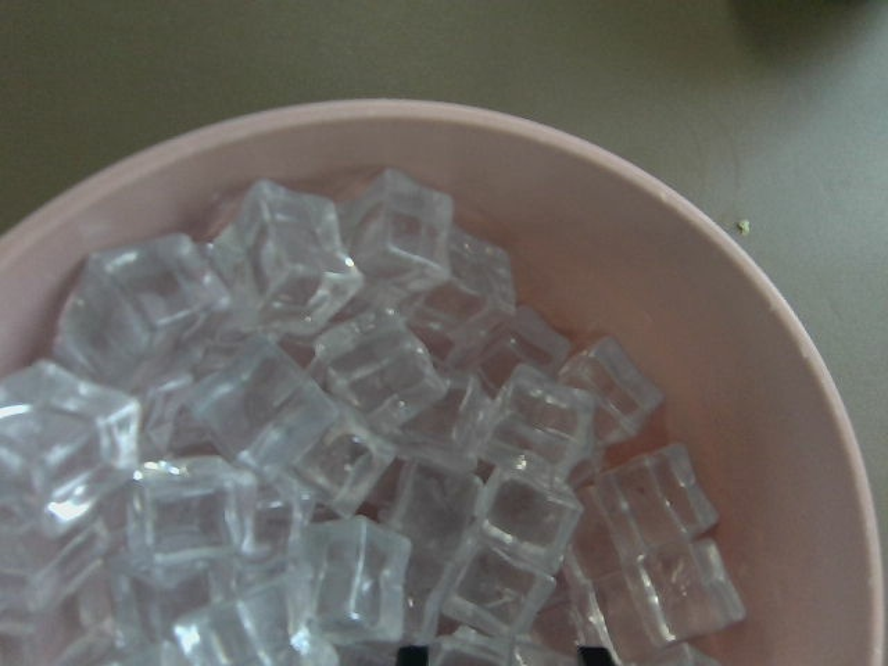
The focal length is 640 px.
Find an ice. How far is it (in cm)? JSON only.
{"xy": [602, 368], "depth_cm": 18.2}
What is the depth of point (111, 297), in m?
0.122
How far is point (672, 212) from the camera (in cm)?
13.4
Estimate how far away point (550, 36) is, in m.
0.234
